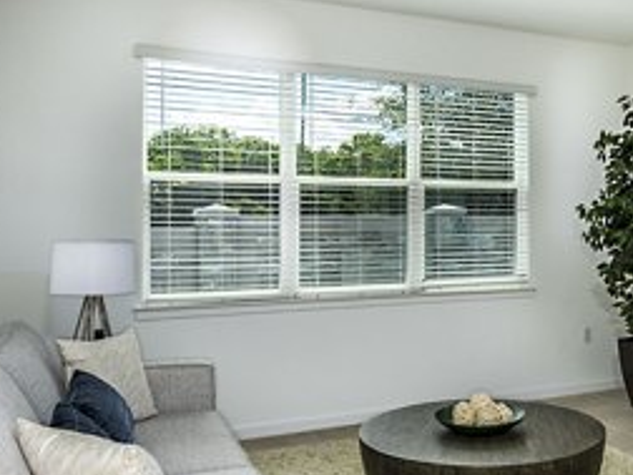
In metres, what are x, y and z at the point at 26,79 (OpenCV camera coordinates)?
(-1.54, -0.87, 4.65)

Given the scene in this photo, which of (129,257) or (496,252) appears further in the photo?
(496,252)

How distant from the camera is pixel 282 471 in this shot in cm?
431

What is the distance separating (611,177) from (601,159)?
21 centimetres

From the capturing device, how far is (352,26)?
5.18 metres

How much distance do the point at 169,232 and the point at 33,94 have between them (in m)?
1.04

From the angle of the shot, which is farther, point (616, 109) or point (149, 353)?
point (616, 109)

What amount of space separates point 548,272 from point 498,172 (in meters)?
0.86

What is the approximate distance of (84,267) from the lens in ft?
12.7

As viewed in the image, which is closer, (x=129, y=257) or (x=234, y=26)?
(x=129, y=257)

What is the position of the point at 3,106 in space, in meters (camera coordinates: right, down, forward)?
(-1.64, -0.71, 4.63)

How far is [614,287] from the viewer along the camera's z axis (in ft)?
17.1

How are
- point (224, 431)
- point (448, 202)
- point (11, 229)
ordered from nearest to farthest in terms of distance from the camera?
point (224, 431) < point (11, 229) < point (448, 202)

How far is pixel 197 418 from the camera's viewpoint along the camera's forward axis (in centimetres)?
367

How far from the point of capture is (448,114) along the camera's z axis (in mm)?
5438

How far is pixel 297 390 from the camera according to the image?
16.7 ft

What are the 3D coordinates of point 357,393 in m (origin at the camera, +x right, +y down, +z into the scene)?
(0.29, 1.02, 5.20)

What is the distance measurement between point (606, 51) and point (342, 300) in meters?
2.89

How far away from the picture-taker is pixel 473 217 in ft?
18.2

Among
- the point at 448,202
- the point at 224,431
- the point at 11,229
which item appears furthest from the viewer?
the point at 448,202

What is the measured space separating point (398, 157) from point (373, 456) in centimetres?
269

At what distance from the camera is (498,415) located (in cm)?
311

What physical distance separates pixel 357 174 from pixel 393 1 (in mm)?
1144
